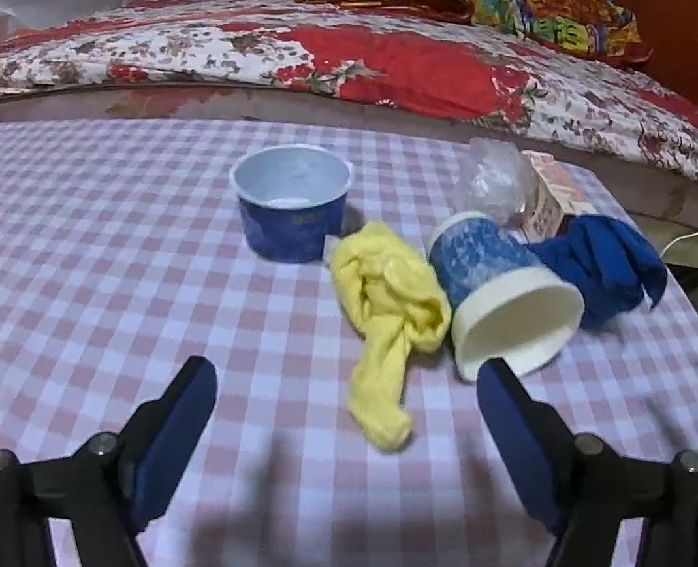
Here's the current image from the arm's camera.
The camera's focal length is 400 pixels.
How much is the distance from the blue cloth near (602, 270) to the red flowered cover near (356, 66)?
375 millimetres
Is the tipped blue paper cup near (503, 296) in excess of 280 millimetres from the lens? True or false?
False
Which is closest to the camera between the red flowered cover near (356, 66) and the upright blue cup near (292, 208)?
The upright blue cup
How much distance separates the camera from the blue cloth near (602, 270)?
195 millimetres
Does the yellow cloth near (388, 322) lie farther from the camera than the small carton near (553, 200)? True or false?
False
